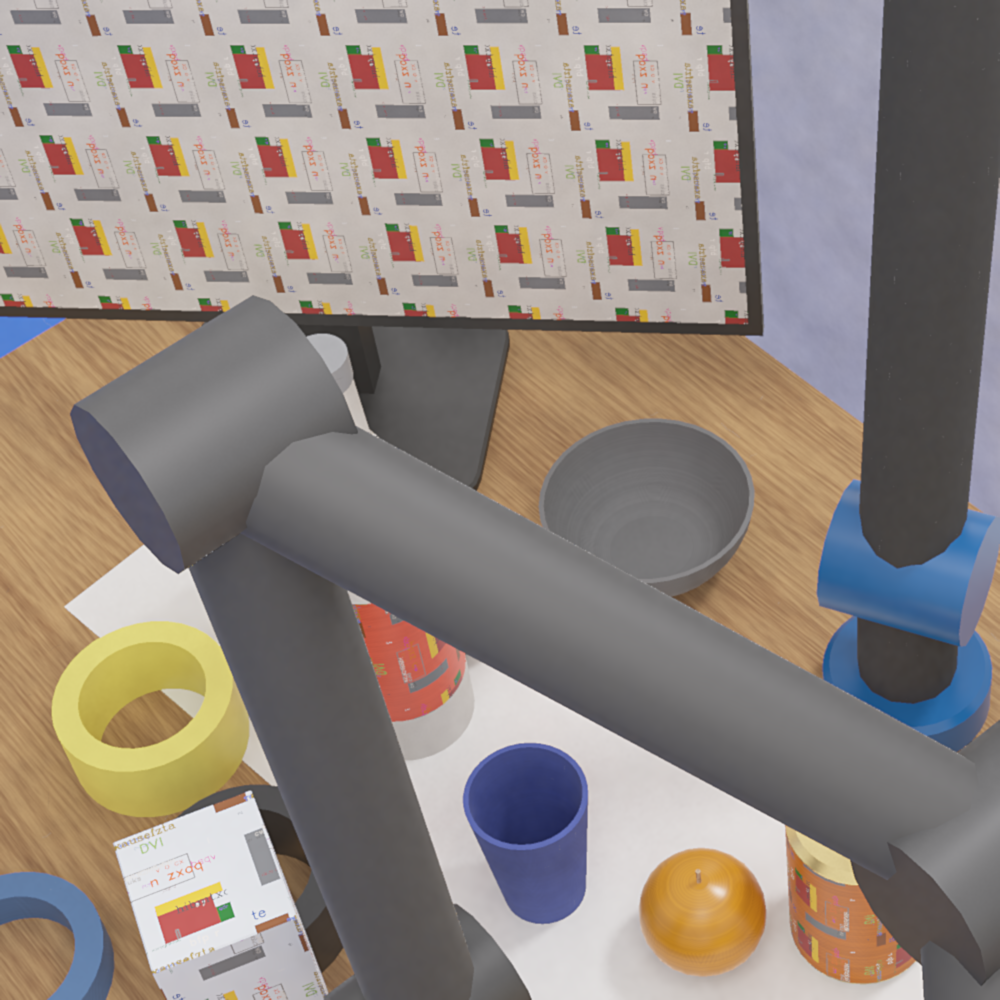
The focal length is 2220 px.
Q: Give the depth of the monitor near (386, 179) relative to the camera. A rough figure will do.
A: 4 feet
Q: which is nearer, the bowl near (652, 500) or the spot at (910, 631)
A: the spot at (910, 631)
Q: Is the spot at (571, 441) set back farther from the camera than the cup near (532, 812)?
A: yes
